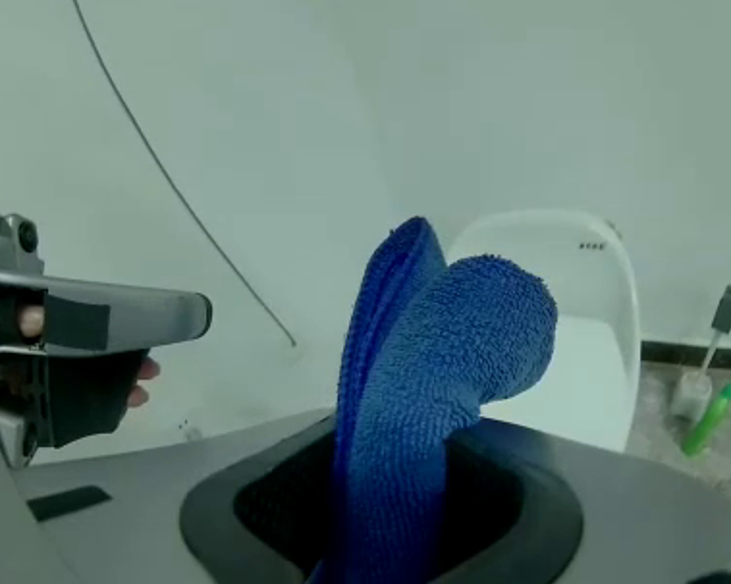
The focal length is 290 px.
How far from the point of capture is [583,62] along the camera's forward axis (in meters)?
0.44

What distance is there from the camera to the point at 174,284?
58.0 cm

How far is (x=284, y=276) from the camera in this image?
0.79 meters

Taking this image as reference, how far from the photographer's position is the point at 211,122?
58.7 centimetres

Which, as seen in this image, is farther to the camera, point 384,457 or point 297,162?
point 297,162

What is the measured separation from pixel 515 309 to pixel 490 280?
0.043 feet

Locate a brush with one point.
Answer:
(722, 330)

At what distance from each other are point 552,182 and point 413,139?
1.469 ft

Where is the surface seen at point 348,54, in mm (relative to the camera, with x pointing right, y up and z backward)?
(-72, 786, -793)

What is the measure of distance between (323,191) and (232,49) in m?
0.48

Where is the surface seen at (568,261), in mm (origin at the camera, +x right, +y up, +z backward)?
(388, 55, -480)

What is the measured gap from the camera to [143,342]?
129mm

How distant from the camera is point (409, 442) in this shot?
72mm

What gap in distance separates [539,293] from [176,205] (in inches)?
27.40

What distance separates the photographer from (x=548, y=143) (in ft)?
2.01

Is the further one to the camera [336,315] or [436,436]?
[336,315]

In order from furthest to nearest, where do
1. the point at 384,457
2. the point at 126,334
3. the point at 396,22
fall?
the point at 396,22, the point at 126,334, the point at 384,457

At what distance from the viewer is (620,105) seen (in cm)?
44.7

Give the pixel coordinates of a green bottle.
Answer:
(708, 421)
